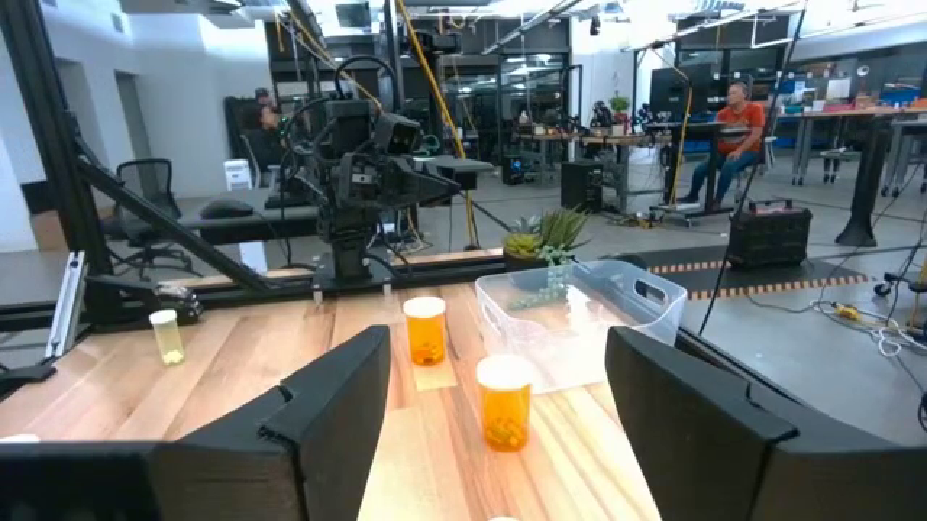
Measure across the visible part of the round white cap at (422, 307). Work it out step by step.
Real size ≈ 4.6 cm
Edges: (403, 307), (445, 307)
Size in pixels = 445 − 403 = 42 px
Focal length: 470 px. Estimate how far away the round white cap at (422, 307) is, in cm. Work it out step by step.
Distance from the camera = focal length × real size / size in pixels = 470 × 4.6 / 42 = 51.5 cm
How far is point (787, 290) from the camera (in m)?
2.963
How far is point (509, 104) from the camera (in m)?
5.369
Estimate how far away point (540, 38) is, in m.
5.207
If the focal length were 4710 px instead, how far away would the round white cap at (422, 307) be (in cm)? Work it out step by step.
Distance from the camera = focal length × real size / size in pixels = 4710 × 4.6 / 42 = 515.9 cm
